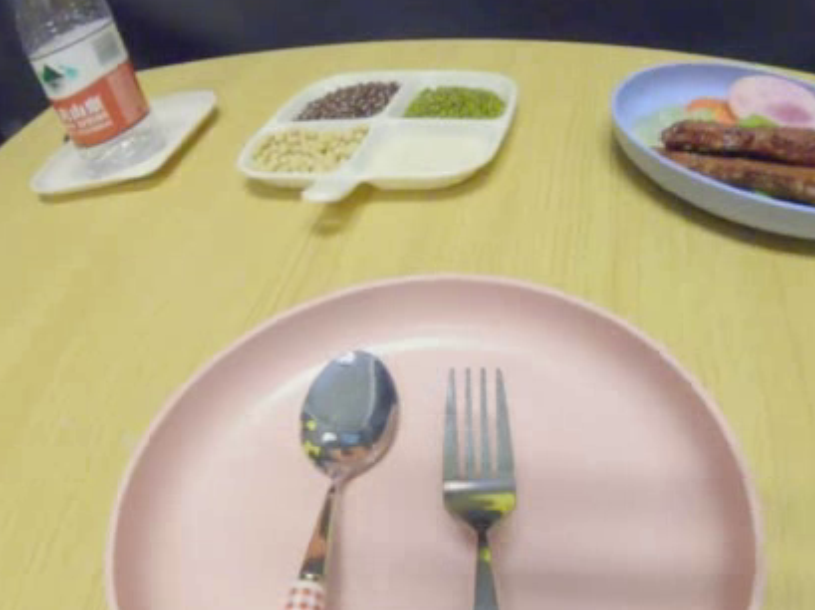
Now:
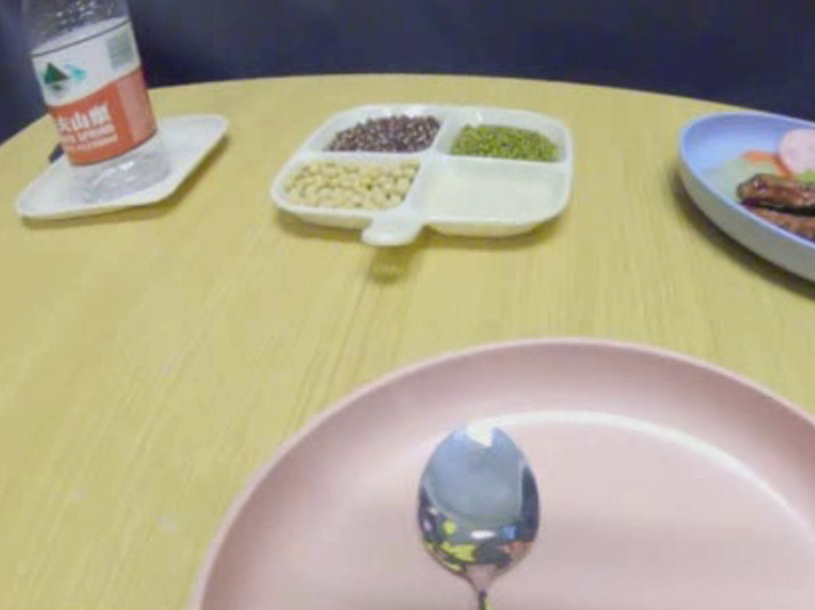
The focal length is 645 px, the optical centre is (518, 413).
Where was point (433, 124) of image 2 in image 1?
[392, 89]
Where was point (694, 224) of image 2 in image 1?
[622, 169]
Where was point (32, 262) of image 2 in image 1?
[44, 233]
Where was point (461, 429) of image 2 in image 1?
[342, 354]
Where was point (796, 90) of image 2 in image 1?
[783, 40]
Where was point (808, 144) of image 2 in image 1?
[759, 90]
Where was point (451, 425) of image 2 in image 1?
[338, 352]
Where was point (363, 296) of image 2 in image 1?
[306, 248]
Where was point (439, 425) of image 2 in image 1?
[330, 353]
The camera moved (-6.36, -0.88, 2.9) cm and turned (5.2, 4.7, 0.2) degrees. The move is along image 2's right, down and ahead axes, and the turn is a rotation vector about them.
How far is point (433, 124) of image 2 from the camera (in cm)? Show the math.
Same point in image 1: (392, 89)
Lens distortion: too large to triangulate
Estimated depth ≈ 36.2 cm
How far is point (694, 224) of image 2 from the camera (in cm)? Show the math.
Same point in image 1: (622, 169)
Lens distortion: too large to triangulate
Estimated depth ≈ 33.0 cm
